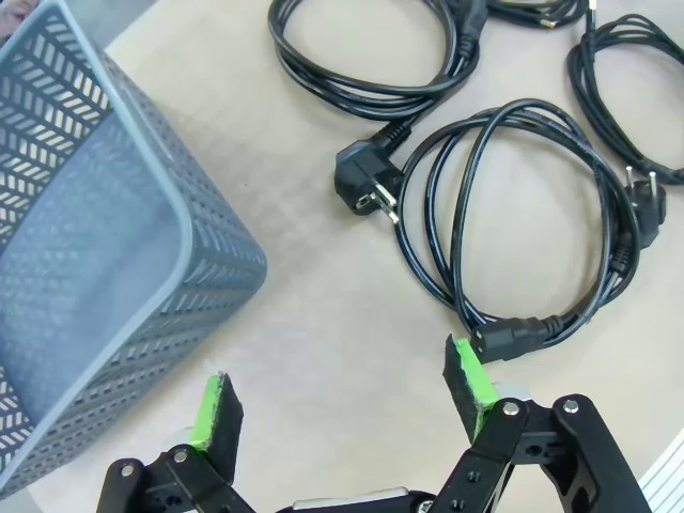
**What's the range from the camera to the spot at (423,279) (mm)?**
Close to 234 millimeters.

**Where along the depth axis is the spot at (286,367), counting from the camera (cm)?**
Depth: 24.3 centimeters.

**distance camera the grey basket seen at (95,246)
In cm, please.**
It's roughly 26.1 centimeters from the lens.

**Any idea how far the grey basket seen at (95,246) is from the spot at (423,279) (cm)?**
24.6 centimeters

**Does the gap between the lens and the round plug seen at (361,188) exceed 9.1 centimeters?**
Yep

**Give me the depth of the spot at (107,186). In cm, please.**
That's 26.4 centimeters.

